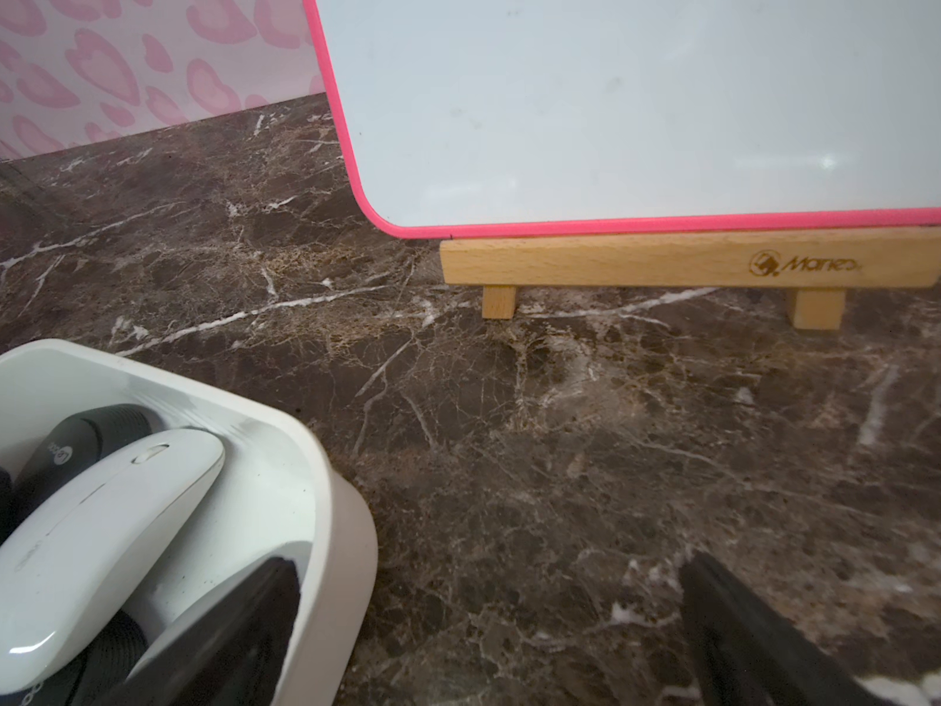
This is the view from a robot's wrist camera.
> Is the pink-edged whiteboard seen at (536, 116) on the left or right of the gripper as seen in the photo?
Right.
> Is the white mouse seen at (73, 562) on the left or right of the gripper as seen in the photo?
Left.
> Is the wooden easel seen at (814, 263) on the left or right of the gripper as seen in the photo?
Right.
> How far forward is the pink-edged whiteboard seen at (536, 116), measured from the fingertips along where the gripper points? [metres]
Approx. 0.127 m.
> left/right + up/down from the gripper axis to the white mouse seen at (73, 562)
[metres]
In the gripper frame, pointing the fingers straight at the white mouse seen at (73, 562) calls for a shift of 0.166 m left and 0.053 m down.
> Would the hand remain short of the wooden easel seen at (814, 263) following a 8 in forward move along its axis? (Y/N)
N
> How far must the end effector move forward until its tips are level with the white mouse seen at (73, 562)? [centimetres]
Estimated 4.3 cm.
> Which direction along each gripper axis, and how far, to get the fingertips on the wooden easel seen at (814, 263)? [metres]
You'd move 0.125 m right, 0.050 m up and 0.087 m forward.
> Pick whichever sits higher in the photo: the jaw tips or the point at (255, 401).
The point at (255, 401) is higher in the photo.
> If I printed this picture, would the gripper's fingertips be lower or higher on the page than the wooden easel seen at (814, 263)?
The gripper's fingertips are lower in the picture.
